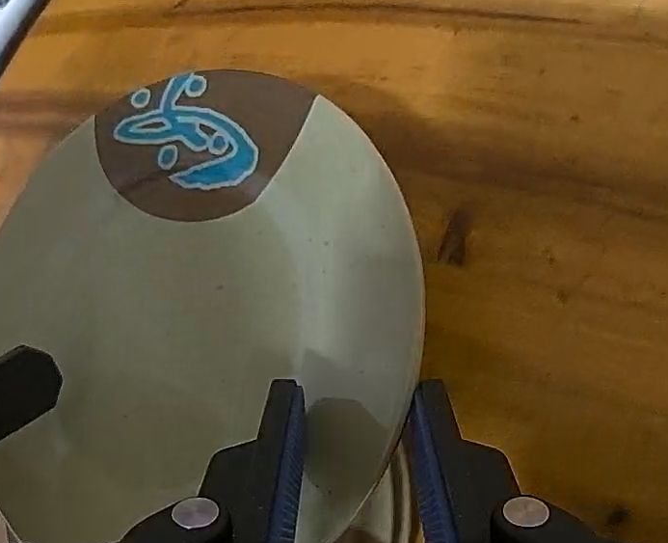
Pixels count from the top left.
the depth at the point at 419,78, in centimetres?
I'd say 21 centimetres.
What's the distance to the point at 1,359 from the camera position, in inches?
The camera is 5 inches from the point at 1,359.
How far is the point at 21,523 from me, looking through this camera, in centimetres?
Roughly 15 centimetres.
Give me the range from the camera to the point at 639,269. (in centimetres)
It's 15 centimetres away.
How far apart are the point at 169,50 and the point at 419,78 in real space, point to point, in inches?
Somewhere around 5 inches.
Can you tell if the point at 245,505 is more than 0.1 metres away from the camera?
no
